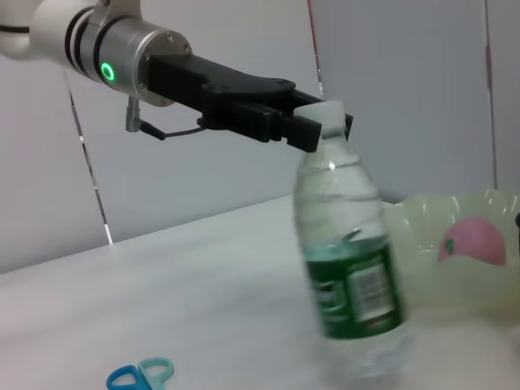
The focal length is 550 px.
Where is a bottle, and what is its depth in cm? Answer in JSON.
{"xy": [344, 243], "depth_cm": 34.0}
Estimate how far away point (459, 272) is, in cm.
44.7
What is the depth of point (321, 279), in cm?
34.9
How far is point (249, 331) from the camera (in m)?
0.506
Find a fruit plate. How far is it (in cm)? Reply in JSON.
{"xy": [461, 284], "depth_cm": 45.8}
